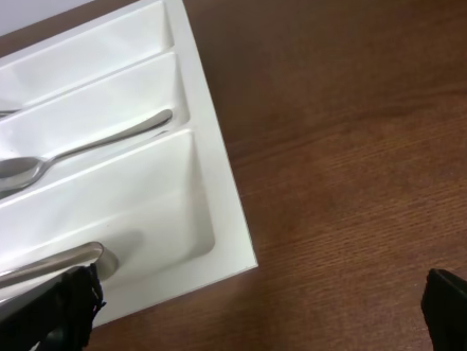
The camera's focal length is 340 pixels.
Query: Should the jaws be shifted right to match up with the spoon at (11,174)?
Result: No
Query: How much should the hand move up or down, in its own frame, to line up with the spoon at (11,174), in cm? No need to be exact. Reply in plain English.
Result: The up/down move of the end effector in its own frame that lines it up with the spoon at (11,174) is 7 centimetres down.
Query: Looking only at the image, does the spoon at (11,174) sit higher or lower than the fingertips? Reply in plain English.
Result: In the image, the spoon at (11,174) appears higher than the fingertips.
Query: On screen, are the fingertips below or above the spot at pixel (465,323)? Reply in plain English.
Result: The fingertips appear above the spot at pixel (465,323) in the image.
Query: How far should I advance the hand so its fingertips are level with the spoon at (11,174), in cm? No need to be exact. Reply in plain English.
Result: Moving straight along its axis, the tool tip reaches the level of the spoon at (11,174) after 20 centimetres.
